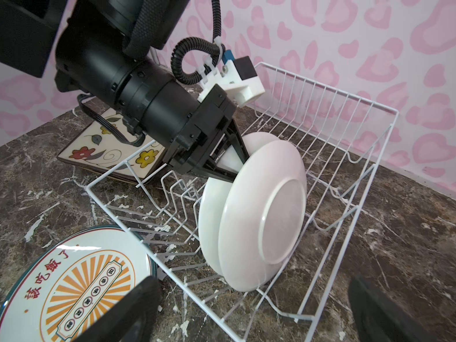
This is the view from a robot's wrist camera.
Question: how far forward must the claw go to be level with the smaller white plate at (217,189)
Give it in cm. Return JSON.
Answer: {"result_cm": 12.2}

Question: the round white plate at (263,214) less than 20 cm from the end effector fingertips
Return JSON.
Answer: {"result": true}

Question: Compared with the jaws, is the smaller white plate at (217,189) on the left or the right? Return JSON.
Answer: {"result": "left"}

